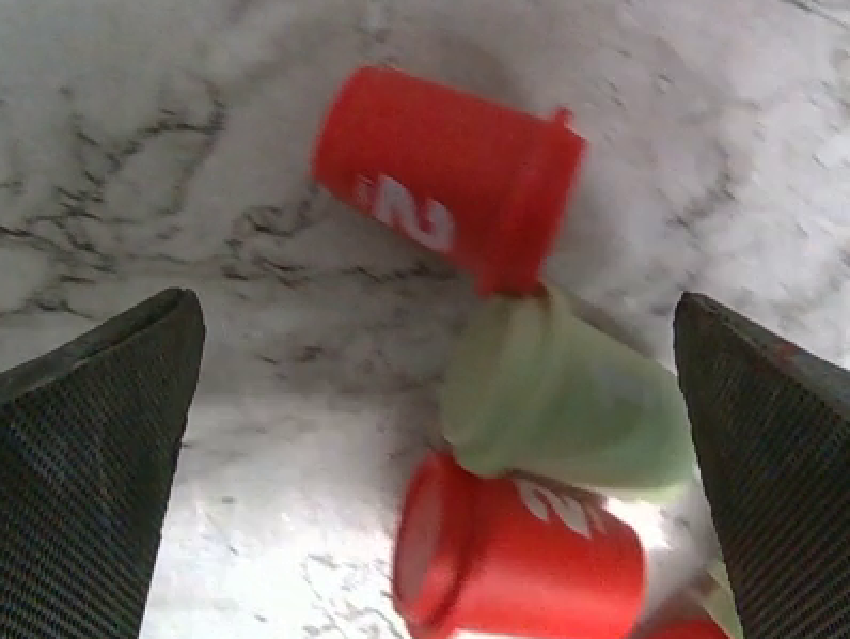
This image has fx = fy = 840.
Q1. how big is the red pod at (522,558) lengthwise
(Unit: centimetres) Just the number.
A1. 4.6

